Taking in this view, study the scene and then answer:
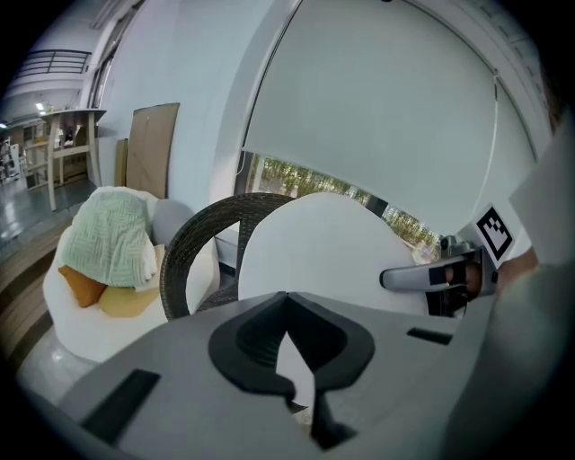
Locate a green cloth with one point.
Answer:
(109, 234)

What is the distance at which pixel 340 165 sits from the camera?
67.0cm

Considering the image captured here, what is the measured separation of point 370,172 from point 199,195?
3.147 ft

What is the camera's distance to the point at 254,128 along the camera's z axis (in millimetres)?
665

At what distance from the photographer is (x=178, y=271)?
0.851 feet

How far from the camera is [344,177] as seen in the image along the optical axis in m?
0.690

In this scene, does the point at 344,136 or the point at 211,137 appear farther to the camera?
the point at 344,136

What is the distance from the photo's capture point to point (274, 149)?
2.292ft

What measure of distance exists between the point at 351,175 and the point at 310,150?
264 millimetres

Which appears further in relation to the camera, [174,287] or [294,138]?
[294,138]

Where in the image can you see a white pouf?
[82,315]

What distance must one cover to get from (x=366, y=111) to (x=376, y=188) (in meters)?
0.428

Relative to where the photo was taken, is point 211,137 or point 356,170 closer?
point 211,137

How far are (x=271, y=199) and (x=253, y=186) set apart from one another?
0.784 m

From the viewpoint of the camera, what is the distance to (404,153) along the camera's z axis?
0.562 metres

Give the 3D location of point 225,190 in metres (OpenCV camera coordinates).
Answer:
(-0.380, -0.240, 0.787)

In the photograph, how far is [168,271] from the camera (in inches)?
9.10

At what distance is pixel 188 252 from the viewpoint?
0.960 ft

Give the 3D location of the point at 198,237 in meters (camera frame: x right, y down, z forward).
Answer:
(-0.232, 0.024, 0.317)
